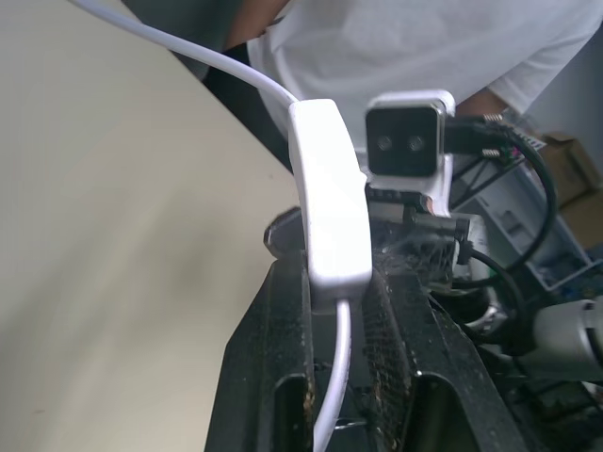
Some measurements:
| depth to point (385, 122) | 20.0 cm |
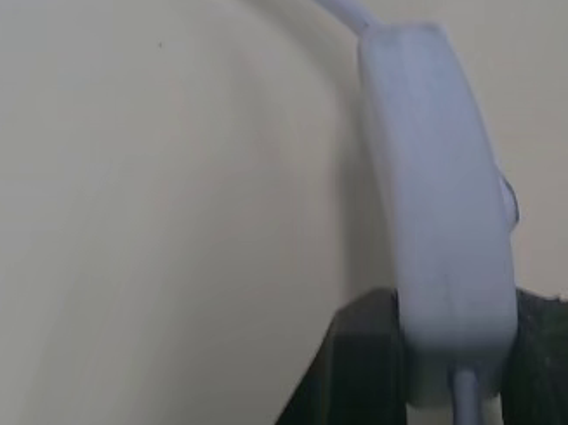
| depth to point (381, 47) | 10.0 cm |
